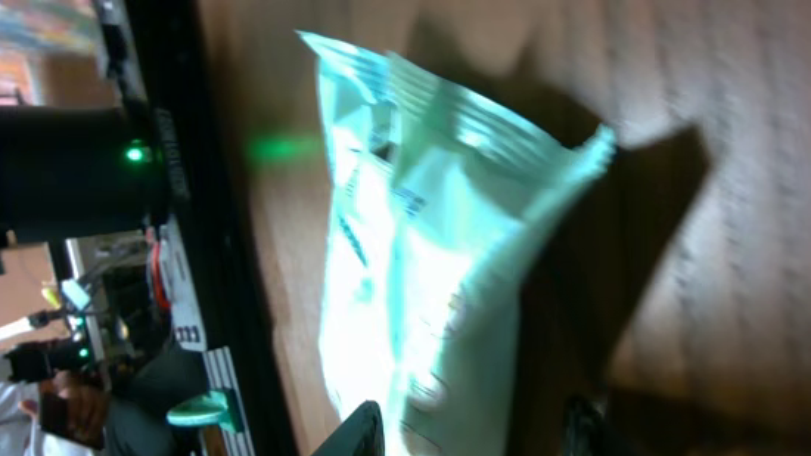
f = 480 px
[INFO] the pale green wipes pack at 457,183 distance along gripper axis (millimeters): 11
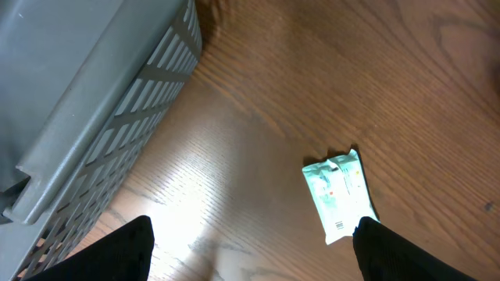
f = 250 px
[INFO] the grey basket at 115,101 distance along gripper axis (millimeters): 40
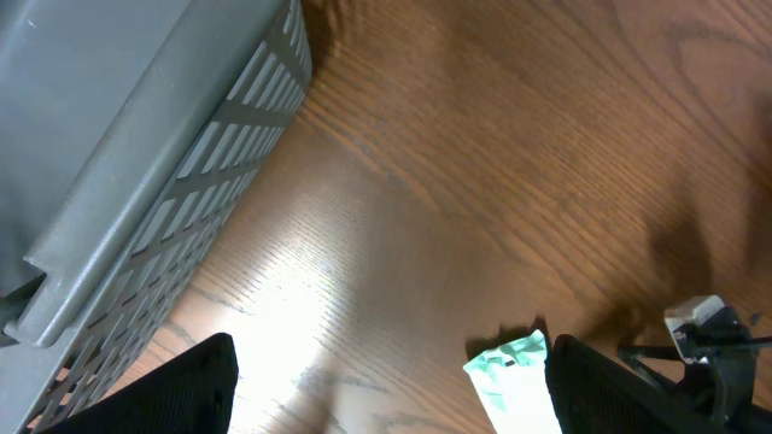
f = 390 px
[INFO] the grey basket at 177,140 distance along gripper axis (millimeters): 40
